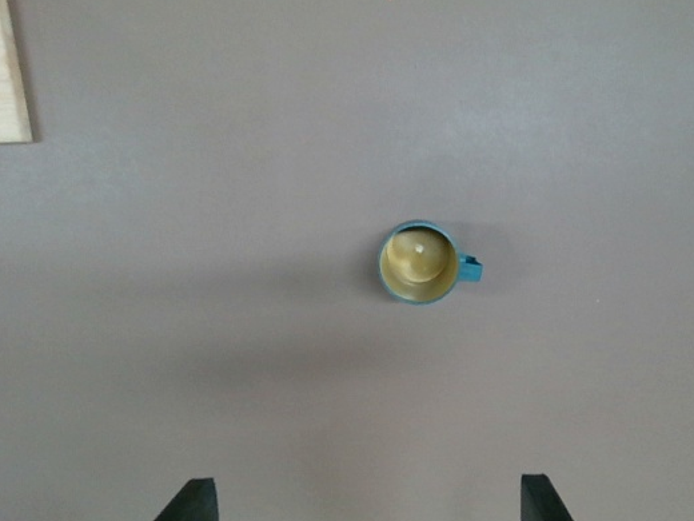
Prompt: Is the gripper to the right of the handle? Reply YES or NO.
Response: NO

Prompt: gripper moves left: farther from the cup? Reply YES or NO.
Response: YES

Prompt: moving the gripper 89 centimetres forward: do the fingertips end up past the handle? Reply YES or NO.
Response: YES

